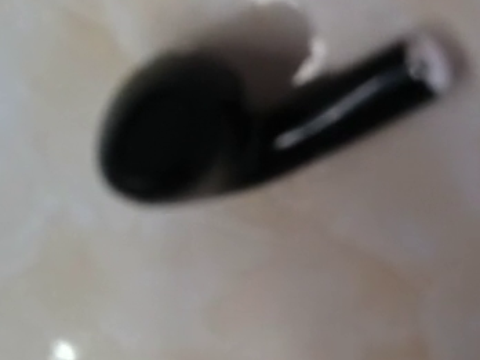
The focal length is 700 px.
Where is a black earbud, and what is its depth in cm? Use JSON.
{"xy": [257, 120], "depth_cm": 6.5}
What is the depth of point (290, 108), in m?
0.065
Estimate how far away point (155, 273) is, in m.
0.082
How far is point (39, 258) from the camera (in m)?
0.085
